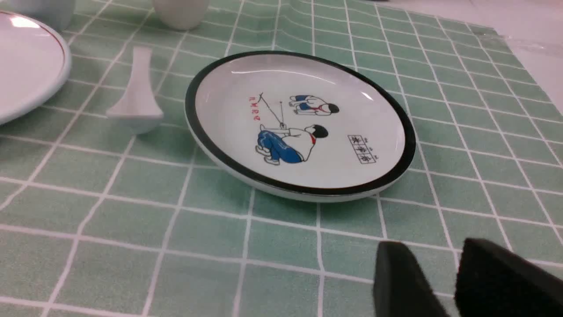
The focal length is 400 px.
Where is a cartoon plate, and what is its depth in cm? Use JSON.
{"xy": [297, 124], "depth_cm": 34.6}
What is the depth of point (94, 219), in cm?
24.6
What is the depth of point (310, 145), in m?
0.329
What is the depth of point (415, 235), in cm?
28.6
